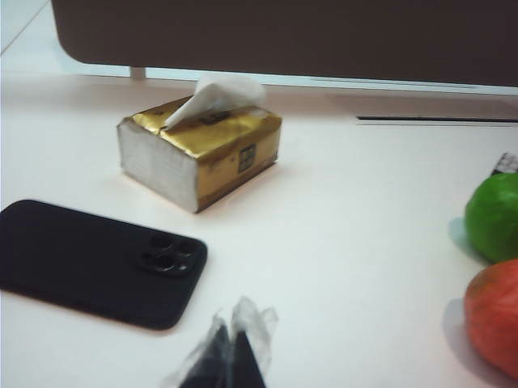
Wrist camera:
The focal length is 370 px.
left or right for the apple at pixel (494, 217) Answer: Right
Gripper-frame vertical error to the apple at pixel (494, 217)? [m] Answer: Down by 0.085 m
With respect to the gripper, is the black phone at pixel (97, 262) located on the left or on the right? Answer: Left
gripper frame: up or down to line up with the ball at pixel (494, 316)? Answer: Down
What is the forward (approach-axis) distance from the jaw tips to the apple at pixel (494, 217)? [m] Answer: Around 0.194 m
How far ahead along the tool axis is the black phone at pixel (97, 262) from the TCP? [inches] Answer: Around 5.3 in
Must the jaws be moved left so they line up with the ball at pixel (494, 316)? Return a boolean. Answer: False
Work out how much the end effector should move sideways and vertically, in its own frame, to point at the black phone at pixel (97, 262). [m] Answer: Left by 0.108 m / down by 0.085 m
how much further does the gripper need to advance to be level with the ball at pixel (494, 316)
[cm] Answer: Around 9.2 cm
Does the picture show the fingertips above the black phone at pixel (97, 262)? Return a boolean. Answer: False
